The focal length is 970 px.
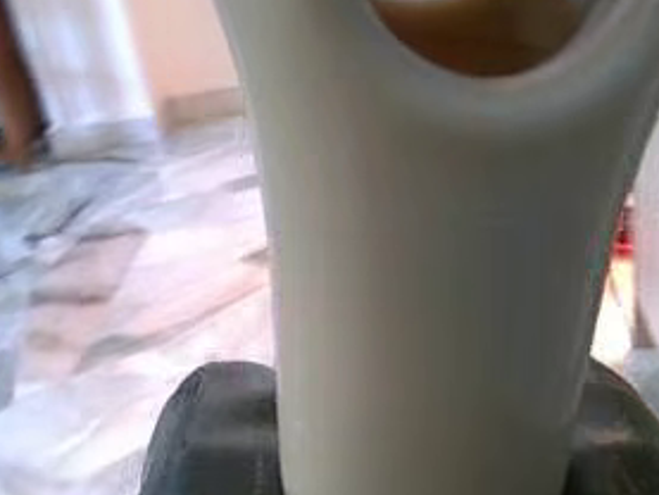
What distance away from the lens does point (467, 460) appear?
2.34 inches

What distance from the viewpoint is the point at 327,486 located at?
0.063 m

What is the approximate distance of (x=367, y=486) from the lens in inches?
2.41

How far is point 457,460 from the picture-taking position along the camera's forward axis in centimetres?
5.9
